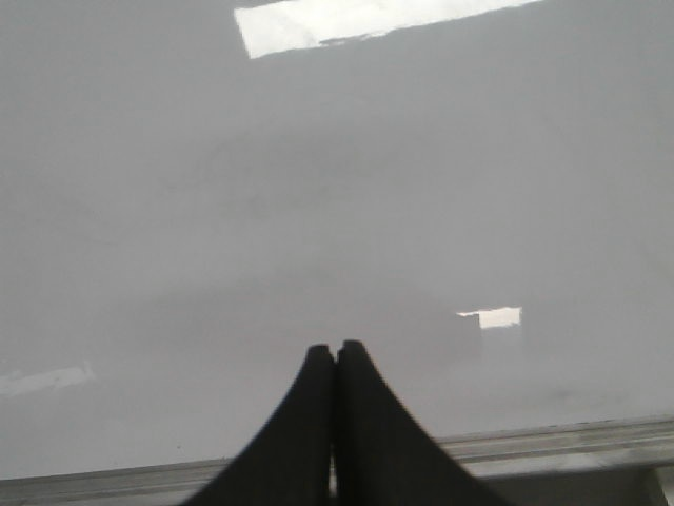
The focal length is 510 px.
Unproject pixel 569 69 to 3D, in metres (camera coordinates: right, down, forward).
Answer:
(0.101, -0.076, 0.230)

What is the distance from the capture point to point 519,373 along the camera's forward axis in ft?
0.79

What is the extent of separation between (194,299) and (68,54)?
0.13 metres

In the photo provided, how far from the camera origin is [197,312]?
0.805 feet

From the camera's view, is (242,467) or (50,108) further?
(50,108)

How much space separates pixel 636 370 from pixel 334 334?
140 mm

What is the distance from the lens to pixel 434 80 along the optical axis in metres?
0.23

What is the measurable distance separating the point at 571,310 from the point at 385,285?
85mm

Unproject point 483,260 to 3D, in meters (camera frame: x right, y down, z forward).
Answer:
(0.066, 0.009, 0.238)

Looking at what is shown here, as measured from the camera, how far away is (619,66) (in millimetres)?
228

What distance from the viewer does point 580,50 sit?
0.750ft

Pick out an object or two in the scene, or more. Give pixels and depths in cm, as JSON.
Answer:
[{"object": "whiteboard", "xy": [316, 158], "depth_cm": 24.0}]

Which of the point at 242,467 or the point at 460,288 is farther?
the point at 460,288

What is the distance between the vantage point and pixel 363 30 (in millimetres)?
235

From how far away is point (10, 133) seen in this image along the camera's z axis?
9.85 inches

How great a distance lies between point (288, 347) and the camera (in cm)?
24.6

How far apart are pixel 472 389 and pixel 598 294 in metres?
0.07
